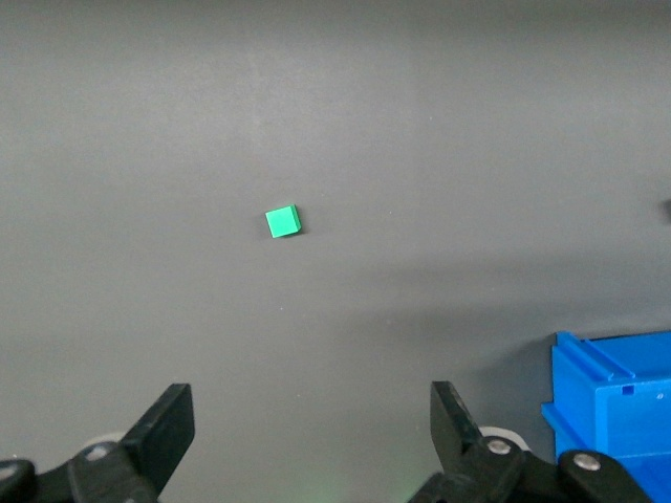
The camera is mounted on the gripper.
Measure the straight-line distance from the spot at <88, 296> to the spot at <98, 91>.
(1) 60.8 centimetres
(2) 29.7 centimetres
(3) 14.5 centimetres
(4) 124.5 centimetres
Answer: (2) 29.7 centimetres
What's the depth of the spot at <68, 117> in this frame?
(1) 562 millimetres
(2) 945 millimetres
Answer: (1) 562 millimetres
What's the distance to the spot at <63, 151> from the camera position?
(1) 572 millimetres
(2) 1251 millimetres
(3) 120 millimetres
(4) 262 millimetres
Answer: (1) 572 millimetres
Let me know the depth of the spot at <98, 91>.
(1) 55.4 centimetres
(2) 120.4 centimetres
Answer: (1) 55.4 centimetres
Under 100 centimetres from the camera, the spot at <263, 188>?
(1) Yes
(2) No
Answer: (1) Yes
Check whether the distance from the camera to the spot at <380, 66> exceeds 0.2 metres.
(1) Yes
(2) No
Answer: (1) Yes
